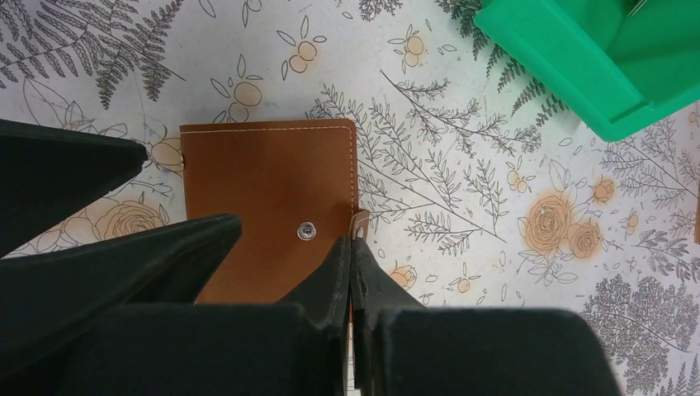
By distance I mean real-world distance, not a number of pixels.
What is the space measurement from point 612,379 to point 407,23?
197 mm

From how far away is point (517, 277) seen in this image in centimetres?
24.6

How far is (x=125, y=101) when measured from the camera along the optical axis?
6.08 inches

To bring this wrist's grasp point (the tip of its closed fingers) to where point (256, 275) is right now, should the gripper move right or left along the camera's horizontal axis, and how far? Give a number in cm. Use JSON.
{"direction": "left", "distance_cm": 4.4}

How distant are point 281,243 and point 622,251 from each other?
10.70 inches

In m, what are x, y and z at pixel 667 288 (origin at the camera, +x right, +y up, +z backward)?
(0.272, -0.075, -0.306)

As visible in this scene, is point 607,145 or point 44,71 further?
point 607,145

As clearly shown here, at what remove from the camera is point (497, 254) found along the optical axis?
0.778 feet

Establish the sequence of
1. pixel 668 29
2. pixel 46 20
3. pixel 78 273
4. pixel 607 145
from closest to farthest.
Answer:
1. pixel 78 273
2. pixel 46 20
3. pixel 668 29
4. pixel 607 145

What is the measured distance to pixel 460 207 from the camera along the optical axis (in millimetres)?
221

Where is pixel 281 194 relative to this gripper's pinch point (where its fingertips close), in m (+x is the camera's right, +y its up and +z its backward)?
(-0.032, 0.022, -0.013)

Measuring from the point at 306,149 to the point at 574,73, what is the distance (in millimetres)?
148

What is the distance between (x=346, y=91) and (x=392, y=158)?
4.4 centimetres

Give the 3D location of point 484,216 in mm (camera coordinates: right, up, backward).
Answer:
(84, -9, -229)

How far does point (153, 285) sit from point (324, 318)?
42 mm

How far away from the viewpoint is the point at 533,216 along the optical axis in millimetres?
243

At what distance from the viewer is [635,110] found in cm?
19.8

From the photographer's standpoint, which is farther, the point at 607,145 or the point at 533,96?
the point at 607,145

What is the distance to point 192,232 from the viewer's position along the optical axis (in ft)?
0.327

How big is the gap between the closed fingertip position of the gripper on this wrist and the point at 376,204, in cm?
5.7

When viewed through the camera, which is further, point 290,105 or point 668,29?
point 668,29

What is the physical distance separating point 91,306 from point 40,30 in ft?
0.476

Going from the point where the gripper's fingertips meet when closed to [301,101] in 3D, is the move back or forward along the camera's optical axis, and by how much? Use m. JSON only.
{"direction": "forward", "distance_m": 0.030}

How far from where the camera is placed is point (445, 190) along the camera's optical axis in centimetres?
21.6

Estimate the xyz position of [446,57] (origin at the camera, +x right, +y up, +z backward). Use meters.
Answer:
(0.053, 0.083, -0.203)

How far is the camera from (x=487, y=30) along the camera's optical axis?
0.179m

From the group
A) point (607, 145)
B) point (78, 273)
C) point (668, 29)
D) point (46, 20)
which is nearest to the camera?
point (78, 273)
